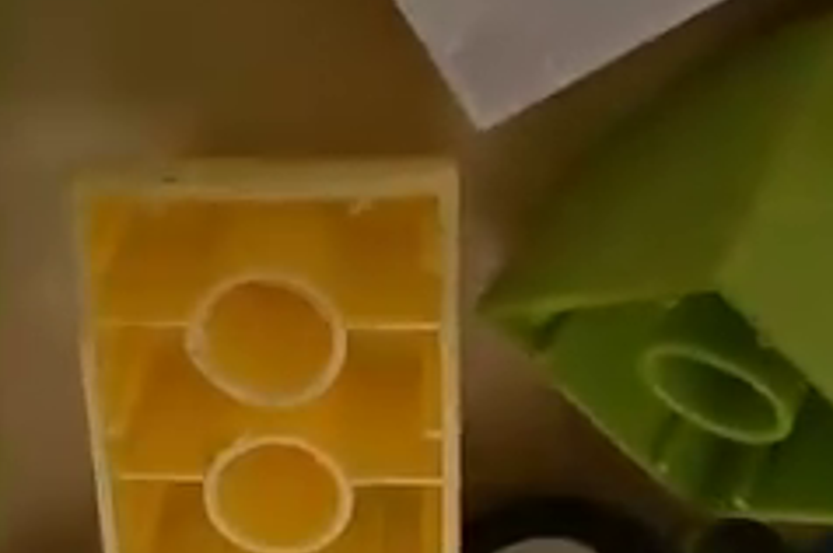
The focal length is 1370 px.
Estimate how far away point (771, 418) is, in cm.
11.8
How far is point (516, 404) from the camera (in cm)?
14.4
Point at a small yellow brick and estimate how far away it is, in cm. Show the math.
Pixel: (274, 418)
Endpoints: (87, 408), (455, 403)
Size in pixels = √((455 - 87)² + (408 - 403)²) = 368 px
True size ≈ 3.2 cm
Depth = focal length · true size / size in pixels = 1370 · 3.2 / 368 = 11.9 cm
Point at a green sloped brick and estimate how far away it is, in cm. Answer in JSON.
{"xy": [785, 271], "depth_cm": 10.6}
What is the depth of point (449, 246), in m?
0.115
